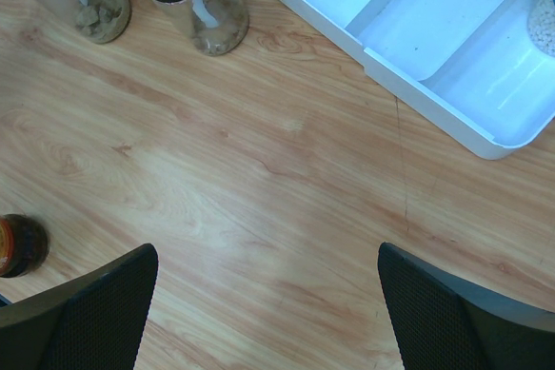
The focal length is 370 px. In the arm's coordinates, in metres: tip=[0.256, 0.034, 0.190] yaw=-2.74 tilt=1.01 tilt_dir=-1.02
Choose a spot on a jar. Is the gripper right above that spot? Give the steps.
Jar: pixel (204, 6)
Where the gripper would land: (316, 253)
Offset right in the image ~ -0.078 m
Offset up in the image ~ 0.196 m
Image right, in the arm's axes = (cos(yaw), sin(yaw)) = (cos(-2.74), sin(-2.74)) = (-0.920, -0.391)
Image up, in the arm's axes = (-sin(yaw), cos(yaw)) = (0.391, -0.920)
Move = offset right * image right + offset up * image up = -0.078 * (-0.920, -0.391) + 0.196 * (0.391, -0.920) = (0.148, -0.150) m
New position = tip + move = (0.256, 0.034) + (0.148, -0.150) = (0.404, -0.116) m
Distance to move = sqrt(0.148**2 + (-0.150)**2) = 0.211 m
Lined up (within 0.02 m)? 0.211 >= 0.02, so no
